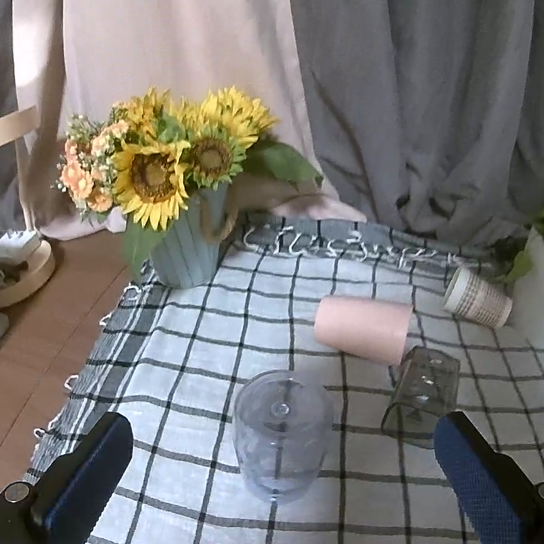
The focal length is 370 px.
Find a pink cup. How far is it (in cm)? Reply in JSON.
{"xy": [368, 329], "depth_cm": 39.3}
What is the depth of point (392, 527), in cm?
27.1
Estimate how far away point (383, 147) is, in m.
0.488
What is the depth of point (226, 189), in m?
0.448
